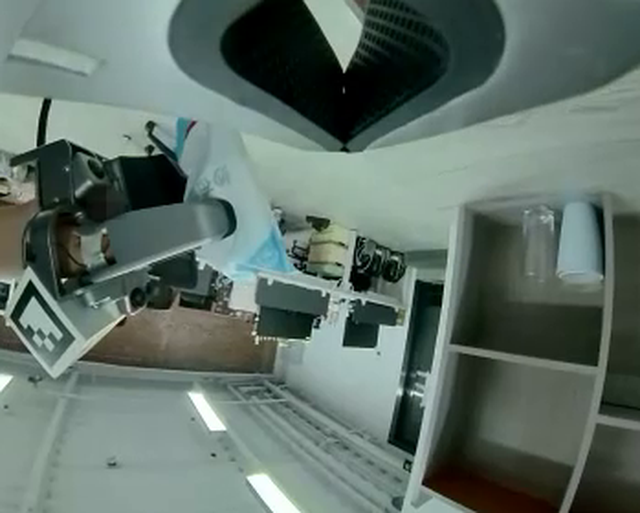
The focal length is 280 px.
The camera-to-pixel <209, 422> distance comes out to 2.79 metres.
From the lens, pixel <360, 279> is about 3.59 metres away.
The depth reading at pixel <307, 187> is 2.28 metres.
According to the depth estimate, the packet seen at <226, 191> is 0.17 metres from the camera.
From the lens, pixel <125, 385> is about 3.59 metres away.
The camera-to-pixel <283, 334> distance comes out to 2.57 metres.
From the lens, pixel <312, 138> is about 0.10 metres away.
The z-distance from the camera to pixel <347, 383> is 3.98 metres.
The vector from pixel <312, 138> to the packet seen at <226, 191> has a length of 0.09 metres.
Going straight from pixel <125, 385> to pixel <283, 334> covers 3.12 metres.
